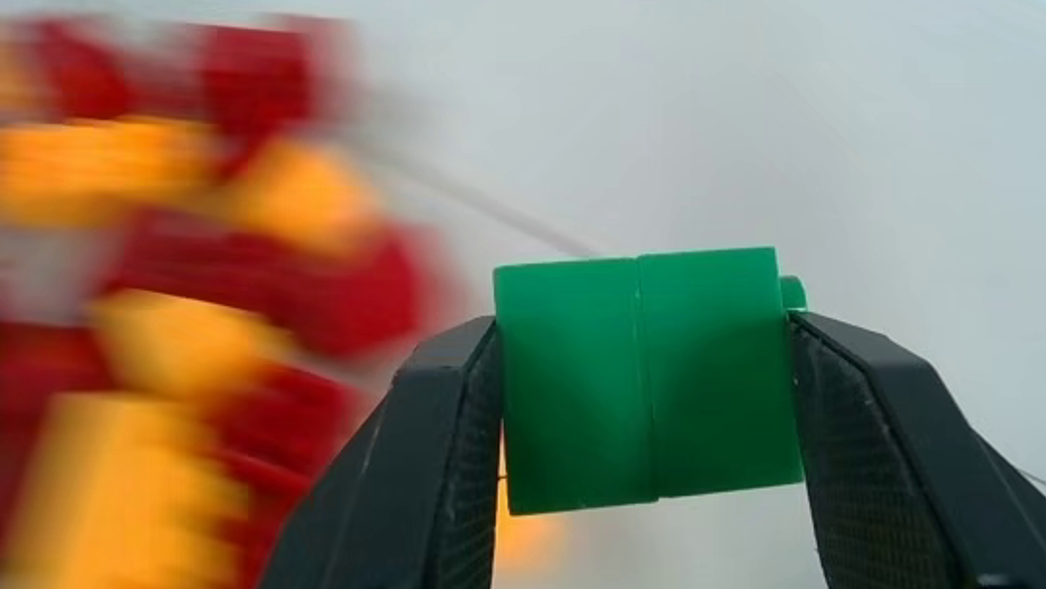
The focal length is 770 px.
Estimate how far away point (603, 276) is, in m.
0.10
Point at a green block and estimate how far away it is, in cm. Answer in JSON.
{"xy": [711, 307], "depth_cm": 9.8}
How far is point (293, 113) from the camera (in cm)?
27.0
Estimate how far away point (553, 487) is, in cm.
9.5
